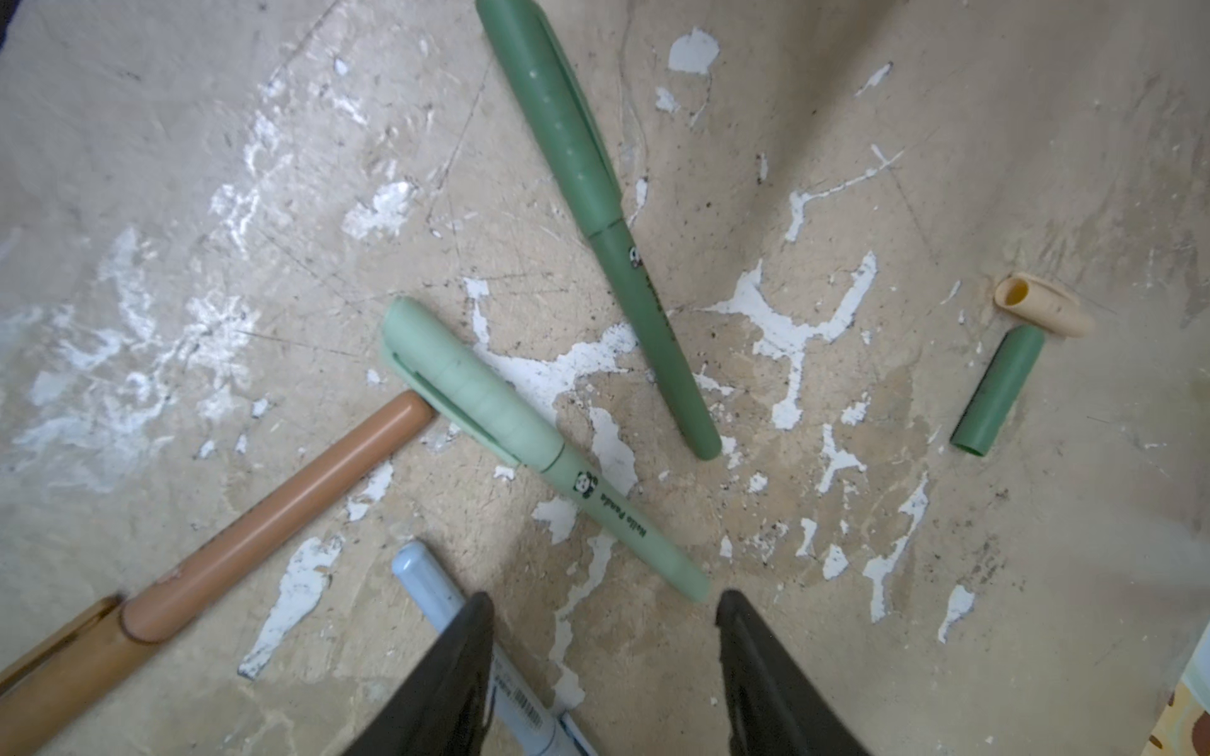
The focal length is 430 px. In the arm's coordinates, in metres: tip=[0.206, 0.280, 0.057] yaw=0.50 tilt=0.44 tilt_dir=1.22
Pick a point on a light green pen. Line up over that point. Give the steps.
Light green pen: at (628, 523)
Spot straight below the gripper: (549, 513)
Error right in the picture ≈ 0.023 m
Error up in the picture ≈ -0.001 m
Picture right, in the arm's axes = (cos(yaw), sin(yaw)) = (cos(0.50), sin(0.50)) = (0.878, 0.479)
Picture up, in the arm's axes = (-sin(yaw), cos(yaw)) = (-0.479, 0.878)
Move = error right × picture right + error up × picture up = 0.023 × (0.878, 0.479) + (-0.001) × (-0.479, 0.878) = (0.021, 0.010) m
Goal = tip + move = (0.206, 0.280) + (0.021, 0.010) = (0.227, 0.290) m
Length of the move = √(0.021² + 0.010²) = 0.023 m
Lined up to begin with (within 0.02 m)? 0.023 ≥ 0.02, so no
